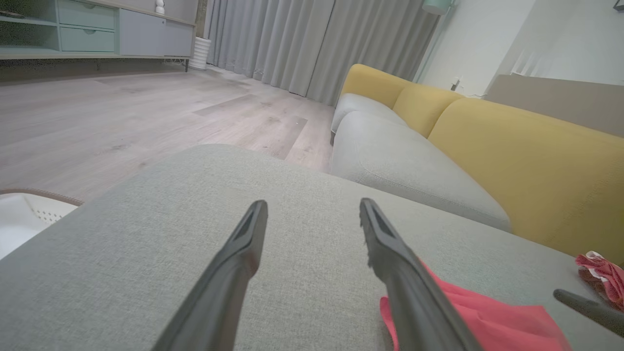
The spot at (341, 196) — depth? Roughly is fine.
428 mm
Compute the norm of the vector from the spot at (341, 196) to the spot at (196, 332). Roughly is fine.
386 mm
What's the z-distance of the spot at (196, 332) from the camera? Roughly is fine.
51 mm
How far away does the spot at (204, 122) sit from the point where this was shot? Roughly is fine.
1539 mm
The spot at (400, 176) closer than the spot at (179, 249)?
No
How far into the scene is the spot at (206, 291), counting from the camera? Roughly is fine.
61 mm
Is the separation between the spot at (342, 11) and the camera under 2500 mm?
No
